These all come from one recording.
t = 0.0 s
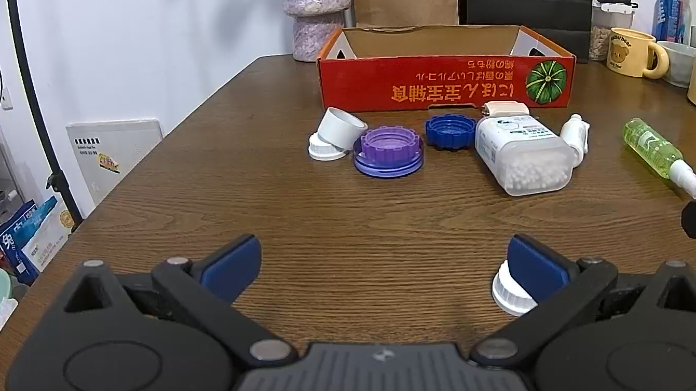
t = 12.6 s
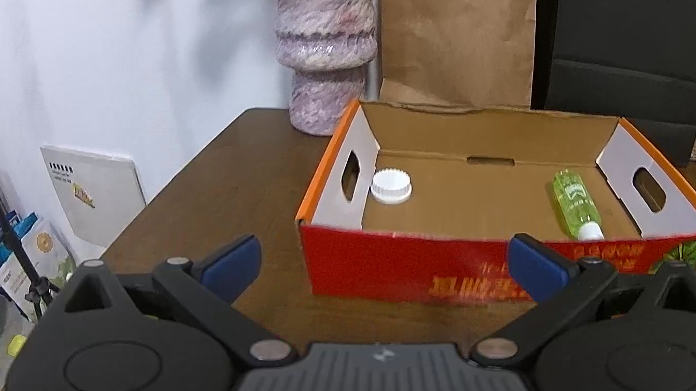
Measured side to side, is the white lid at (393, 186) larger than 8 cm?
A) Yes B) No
B
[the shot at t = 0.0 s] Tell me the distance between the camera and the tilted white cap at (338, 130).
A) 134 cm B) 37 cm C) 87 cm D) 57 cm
B
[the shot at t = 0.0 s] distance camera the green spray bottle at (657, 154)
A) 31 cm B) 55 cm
A
